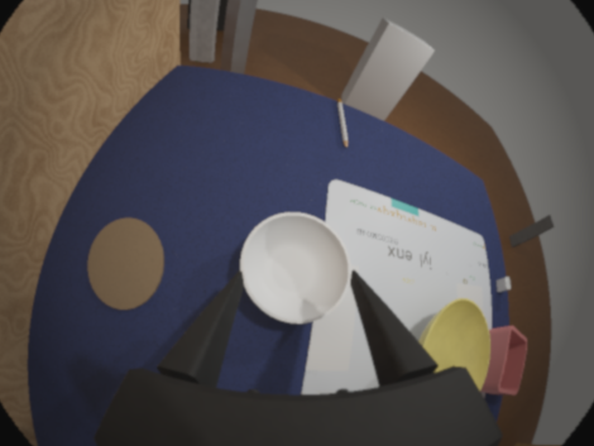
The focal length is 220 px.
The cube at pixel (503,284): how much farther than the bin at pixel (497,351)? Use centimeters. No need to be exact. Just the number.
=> 9
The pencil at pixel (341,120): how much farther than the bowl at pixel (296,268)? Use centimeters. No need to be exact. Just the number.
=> 13
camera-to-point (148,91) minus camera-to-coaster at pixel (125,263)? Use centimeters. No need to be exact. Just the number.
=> 11
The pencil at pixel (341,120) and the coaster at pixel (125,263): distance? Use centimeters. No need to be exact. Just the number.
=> 40
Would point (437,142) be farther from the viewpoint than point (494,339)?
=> yes
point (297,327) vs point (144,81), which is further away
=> point (144,81)
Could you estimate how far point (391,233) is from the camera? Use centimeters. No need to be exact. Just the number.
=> 29
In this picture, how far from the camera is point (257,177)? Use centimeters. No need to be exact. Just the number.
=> 27
